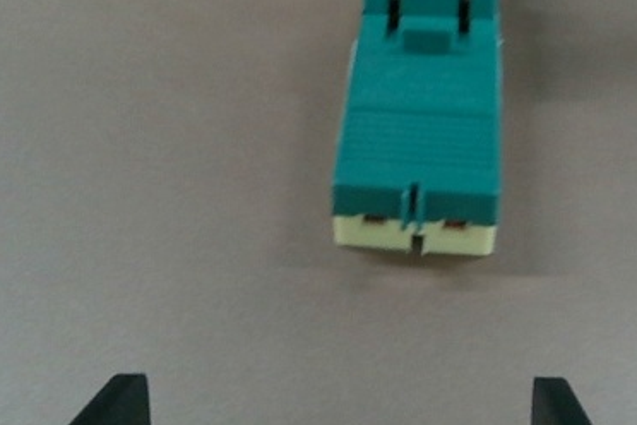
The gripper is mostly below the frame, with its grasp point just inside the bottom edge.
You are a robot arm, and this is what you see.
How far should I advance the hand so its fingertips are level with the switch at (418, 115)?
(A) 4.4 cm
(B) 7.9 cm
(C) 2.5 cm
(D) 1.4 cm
C
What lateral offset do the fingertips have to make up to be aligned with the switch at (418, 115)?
2.0 cm to the right
